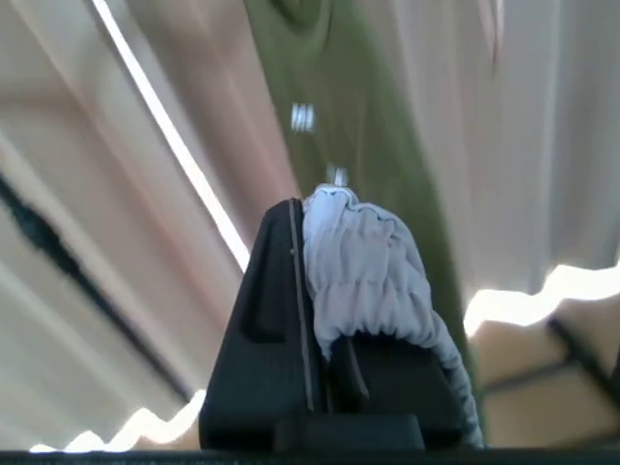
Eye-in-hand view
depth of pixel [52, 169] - 0.636 meters
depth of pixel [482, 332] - 1.062 meters
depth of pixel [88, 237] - 0.712 meters
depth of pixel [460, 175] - 0.816 meters
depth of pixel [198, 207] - 0.718 meters
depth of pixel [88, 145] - 0.656 meters
